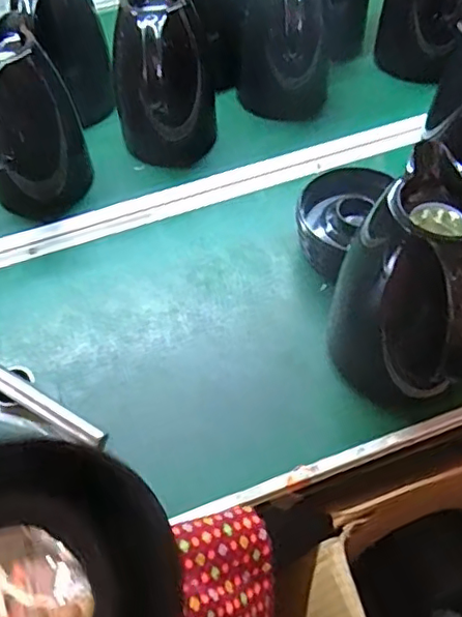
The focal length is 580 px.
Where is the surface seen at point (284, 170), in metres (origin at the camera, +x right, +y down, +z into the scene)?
(0.068, -0.175, 0.729)

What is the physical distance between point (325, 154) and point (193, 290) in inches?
10.52

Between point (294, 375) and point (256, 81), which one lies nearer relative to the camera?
point (294, 375)

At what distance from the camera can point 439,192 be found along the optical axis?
17.79 inches

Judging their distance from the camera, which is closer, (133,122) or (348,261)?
(348,261)

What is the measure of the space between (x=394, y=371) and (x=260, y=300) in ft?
0.518

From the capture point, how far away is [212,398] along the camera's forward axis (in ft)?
1.855

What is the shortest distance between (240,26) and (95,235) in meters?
0.342

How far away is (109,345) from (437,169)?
0.346m

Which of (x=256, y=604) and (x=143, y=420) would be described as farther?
(x=143, y=420)

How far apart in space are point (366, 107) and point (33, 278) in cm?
52.4

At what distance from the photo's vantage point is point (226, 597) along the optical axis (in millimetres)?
429

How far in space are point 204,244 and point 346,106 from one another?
335mm

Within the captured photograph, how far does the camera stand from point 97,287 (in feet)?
2.085

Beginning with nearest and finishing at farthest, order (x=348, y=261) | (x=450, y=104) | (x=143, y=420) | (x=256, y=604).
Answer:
1. (x=256, y=604)
2. (x=348, y=261)
3. (x=143, y=420)
4. (x=450, y=104)

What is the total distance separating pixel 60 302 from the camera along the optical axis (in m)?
0.626

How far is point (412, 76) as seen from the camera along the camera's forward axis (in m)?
0.842

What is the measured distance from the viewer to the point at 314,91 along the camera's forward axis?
32.08 inches

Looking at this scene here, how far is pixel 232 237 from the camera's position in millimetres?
667

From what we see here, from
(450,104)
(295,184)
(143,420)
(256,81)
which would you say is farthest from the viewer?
(256,81)

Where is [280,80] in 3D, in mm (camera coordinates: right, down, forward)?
(71, -324, 803)

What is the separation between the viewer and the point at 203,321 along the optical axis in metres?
0.607

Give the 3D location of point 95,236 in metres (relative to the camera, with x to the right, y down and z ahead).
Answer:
(-0.161, -0.085, 0.679)
